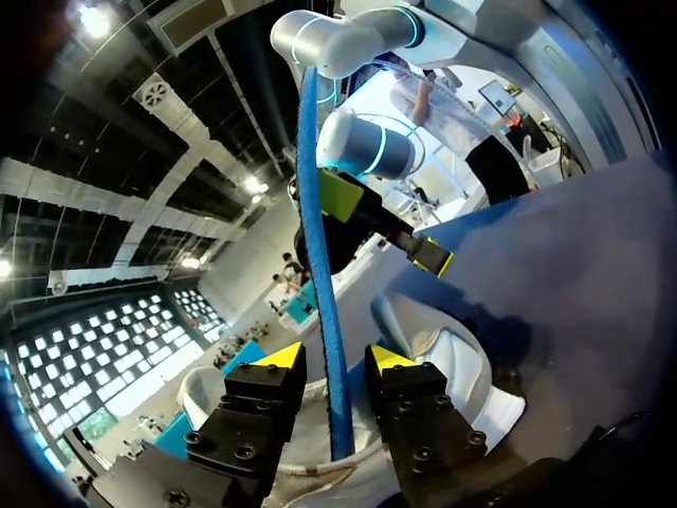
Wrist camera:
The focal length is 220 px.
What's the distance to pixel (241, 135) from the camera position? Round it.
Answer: 447 centimeters
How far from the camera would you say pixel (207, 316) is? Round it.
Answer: 631 centimeters
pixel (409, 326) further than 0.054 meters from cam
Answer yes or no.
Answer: yes
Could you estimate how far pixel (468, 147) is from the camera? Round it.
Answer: 104 centimeters
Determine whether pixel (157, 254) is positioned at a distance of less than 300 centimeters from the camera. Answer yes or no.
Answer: no
